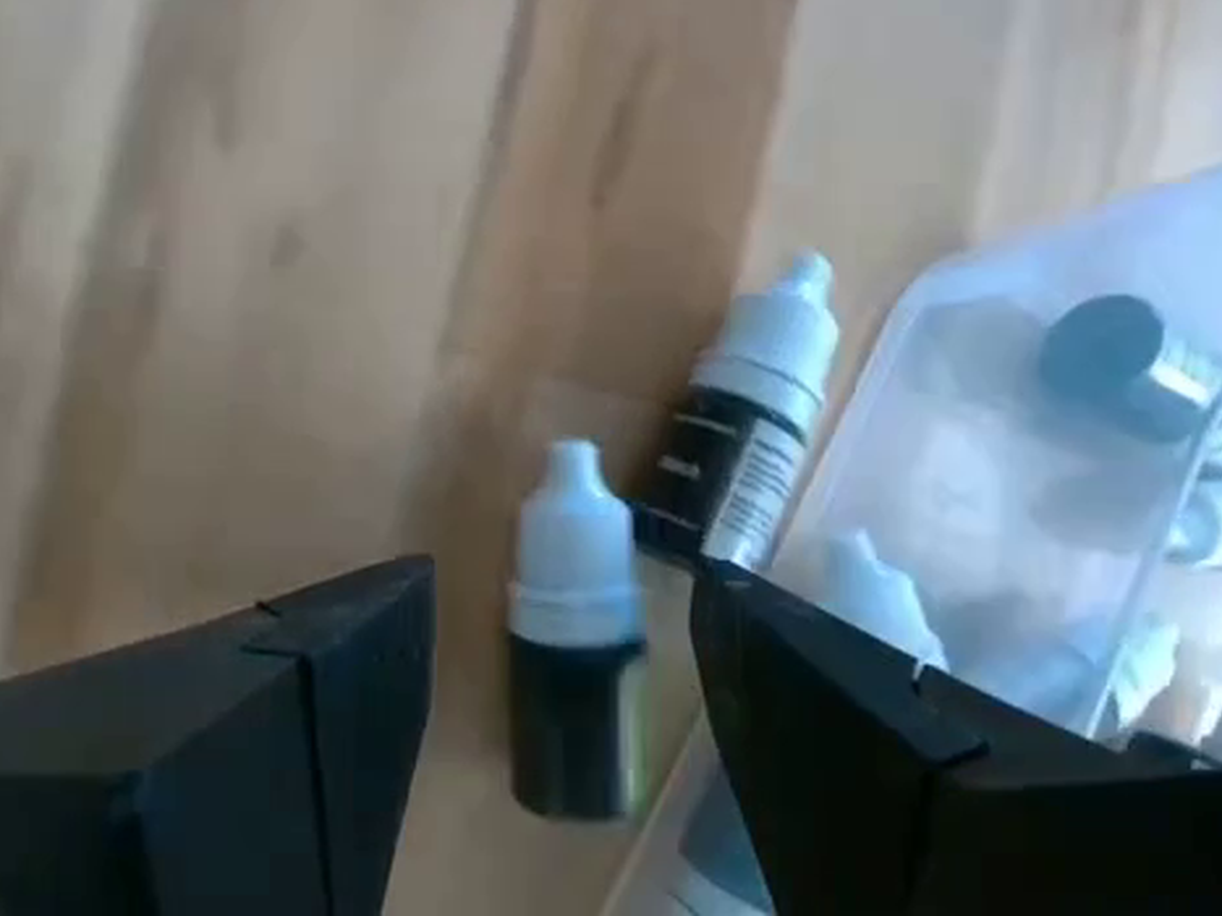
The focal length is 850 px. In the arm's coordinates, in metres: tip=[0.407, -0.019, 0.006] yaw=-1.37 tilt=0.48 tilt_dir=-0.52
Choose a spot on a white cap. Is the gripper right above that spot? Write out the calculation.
White cap: pixel (574, 611)
Going straight down, the gripper lands at: (580, 594)
Offset right in the picture: about -0.004 m
Offset up in the picture: about 0.000 m
Picture right, in the arm's axes = (cos(yaw), sin(yaw)) = (cos(-1.37), sin(-1.37)) = (0.199, -0.980)
Picture up, in the arm's axes = (-sin(yaw), cos(yaw)) = (0.980, 0.199)
Move = offset right * picture right + offset up * picture up = -0.004 * (0.199, -0.980) + 0.000 * (0.980, 0.199) = (-0.001, 0.004) m
Goal = tip + move = (0.407, -0.019) + (-0.001, 0.004) = (0.406, -0.015) m
Length of the move = sqrt((-0.001)^2 + 0.004^2) = 0.004 m
Lined up (within 0.02 m)? 0.004 < 0.02, so yes
